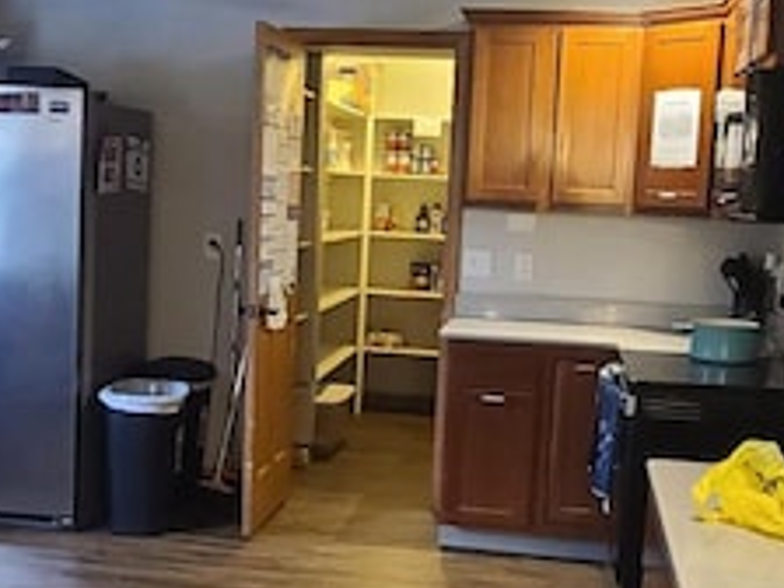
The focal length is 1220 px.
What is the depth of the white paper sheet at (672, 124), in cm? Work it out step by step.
Edges: (676, 87), (675, 170)
Actual span ~ 33.4 cm
Span in pixels = sqrt((676 - 675)**2 + (170 - 87)**2) = 83 px
Distance = focal length * actual span / span in pixels = 1220 * 33.4 / 83 = 490.9 cm
